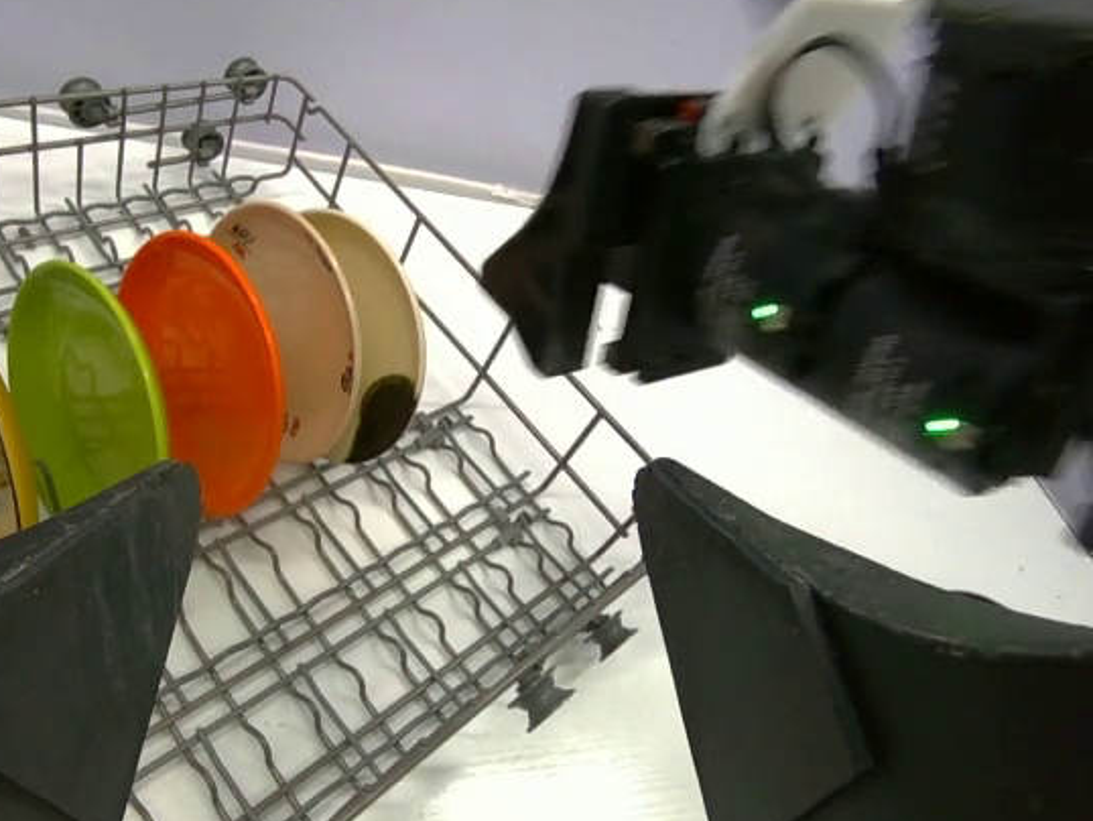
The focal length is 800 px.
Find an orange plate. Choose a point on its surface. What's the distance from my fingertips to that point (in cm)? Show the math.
Where the fingertips would meet: pixel (417, 474), depth ≈ 14.9 cm
Orange plate: pixel (196, 313), depth ≈ 41.1 cm
Forward = object depth − fingertip depth = 41.1 − 14.9 = 26.2 cm
Right of the fingertips ≈ -12.5 cm
Down from the fingertips ≈ -5.4 cm
Total distance = √(forward² + right² + down²) = √(26.2² + (-12.5)² + (-5.4)²) = 29.5 cm
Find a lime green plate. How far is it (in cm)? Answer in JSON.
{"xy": [84, 381], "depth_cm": 38.7}
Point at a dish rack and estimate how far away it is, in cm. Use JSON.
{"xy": [405, 590], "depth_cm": 45.9}
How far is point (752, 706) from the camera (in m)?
0.096
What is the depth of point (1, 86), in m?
0.609
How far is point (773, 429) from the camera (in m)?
0.669
